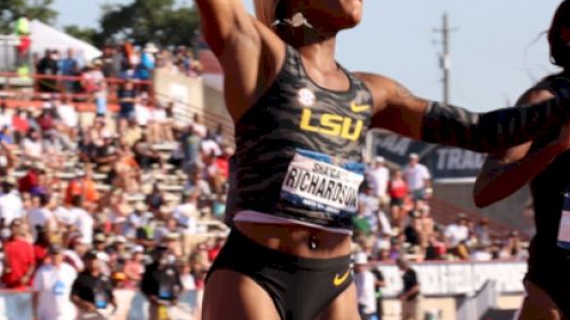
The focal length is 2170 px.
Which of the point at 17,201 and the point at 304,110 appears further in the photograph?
the point at 17,201

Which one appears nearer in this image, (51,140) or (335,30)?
(335,30)

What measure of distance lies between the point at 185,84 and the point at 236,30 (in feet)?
153

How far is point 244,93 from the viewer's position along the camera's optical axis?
20.8 ft

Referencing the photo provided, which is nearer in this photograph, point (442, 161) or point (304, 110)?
point (304, 110)

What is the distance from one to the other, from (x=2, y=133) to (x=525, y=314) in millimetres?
30524

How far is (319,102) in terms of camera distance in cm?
644

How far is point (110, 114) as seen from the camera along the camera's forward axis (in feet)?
145

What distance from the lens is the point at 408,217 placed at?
48.7m

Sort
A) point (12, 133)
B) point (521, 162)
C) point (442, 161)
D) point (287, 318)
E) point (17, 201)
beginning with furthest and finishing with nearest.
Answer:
1. point (442, 161)
2. point (12, 133)
3. point (17, 201)
4. point (521, 162)
5. point (287, 318)

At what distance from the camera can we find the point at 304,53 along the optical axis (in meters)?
6.55

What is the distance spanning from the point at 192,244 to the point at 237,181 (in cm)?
3061

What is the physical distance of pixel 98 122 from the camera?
41.9 m

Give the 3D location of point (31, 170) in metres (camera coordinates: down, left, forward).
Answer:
(0.16, 4.02, 34.54)

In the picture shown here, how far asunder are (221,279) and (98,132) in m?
35.1

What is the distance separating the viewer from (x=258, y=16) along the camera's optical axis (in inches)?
270

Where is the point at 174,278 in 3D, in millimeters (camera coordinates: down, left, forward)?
(1617, 1507, 29705)

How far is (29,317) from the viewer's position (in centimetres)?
2807

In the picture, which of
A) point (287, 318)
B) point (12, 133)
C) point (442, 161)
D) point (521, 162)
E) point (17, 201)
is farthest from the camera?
point (442, 161)

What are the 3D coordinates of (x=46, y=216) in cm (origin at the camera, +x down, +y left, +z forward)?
(81, 345, 3142)

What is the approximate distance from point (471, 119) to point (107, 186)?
1291 inches

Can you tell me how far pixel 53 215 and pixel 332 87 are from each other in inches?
1013

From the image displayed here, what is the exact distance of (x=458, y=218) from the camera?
58.0m
